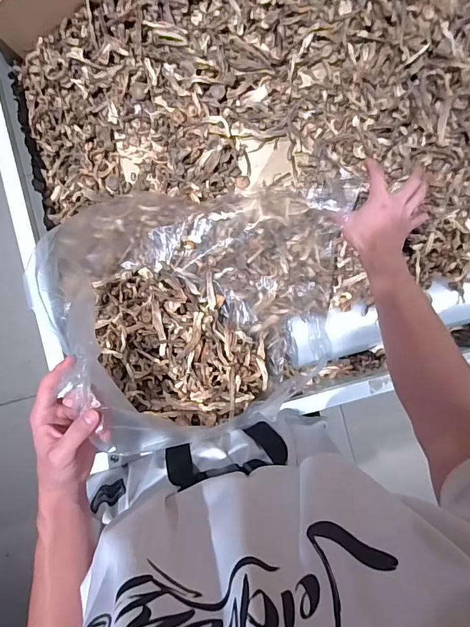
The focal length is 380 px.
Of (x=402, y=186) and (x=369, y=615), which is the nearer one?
(x=369, y=615)

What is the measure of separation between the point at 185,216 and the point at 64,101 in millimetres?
320

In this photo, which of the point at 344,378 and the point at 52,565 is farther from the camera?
the point at 344,378

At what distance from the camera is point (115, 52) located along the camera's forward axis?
61.2cm

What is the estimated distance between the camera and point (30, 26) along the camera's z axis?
627 mm

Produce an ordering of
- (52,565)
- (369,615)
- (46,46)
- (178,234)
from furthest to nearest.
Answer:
1. (46,46)
2. (178,234)
3. (52,565)
4. (369,615)

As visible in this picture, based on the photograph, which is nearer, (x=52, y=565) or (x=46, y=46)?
(x=52, y=565)

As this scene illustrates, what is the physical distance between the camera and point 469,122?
2.038 feet

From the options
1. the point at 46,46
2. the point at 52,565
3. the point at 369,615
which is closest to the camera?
the point at 369,615

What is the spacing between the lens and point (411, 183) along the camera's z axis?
0.581 m

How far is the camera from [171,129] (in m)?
0.598

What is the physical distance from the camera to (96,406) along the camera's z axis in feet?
1.237

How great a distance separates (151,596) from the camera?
234mm

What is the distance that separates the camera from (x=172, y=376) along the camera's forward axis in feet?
1.783

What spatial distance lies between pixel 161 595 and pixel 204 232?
459mm

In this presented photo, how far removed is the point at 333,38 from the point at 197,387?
0.526 m

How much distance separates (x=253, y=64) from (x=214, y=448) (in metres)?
0.554

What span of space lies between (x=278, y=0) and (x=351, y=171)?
265mm

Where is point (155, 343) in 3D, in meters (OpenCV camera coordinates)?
(-0.117, 0.044, 0.542)

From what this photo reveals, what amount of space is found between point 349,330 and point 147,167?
0.427 metres

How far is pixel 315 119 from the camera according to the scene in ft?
1.951

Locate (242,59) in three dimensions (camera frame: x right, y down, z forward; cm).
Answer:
(0.8, -38.1, 58.6)

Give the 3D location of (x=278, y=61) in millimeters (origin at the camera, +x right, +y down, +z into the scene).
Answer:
(60, -365, 572)
